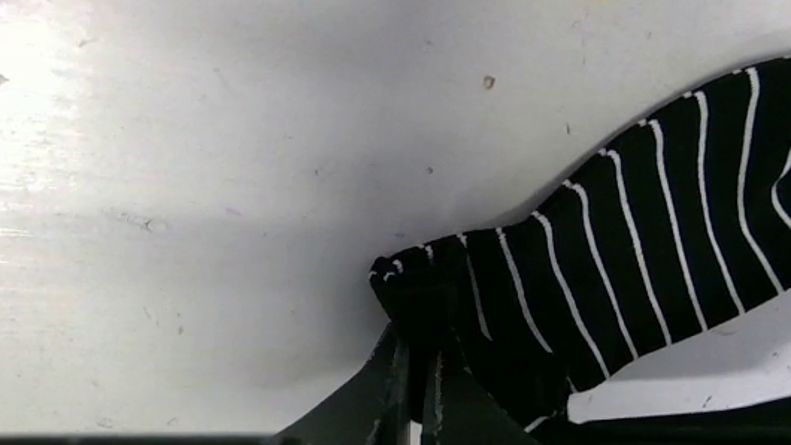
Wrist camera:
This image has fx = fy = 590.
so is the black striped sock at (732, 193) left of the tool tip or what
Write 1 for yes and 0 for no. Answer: 0
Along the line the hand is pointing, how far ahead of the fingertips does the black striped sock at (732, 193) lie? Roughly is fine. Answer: 4 centimeters
